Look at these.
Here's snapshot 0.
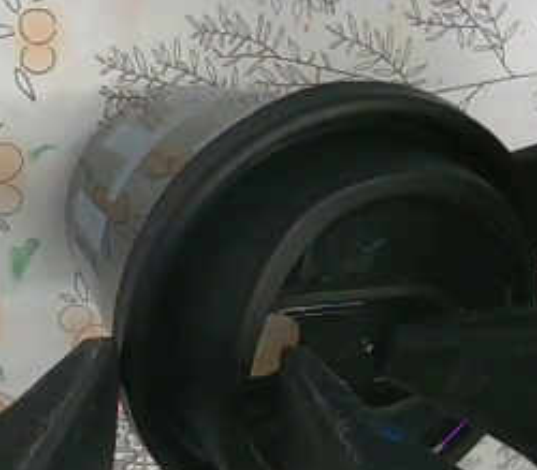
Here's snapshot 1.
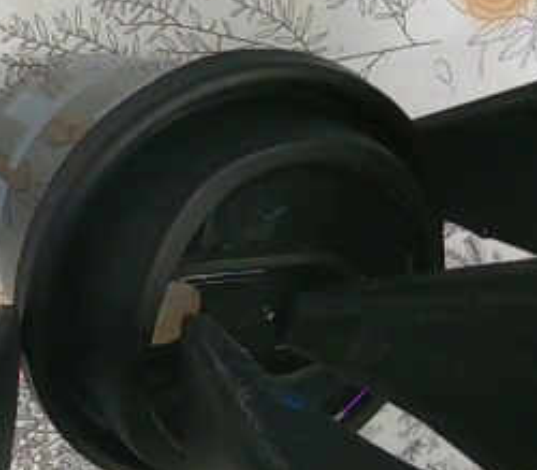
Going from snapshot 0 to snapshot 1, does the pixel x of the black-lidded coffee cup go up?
no
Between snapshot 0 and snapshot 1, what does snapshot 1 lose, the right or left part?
left
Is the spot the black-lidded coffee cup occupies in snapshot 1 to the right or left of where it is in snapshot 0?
left
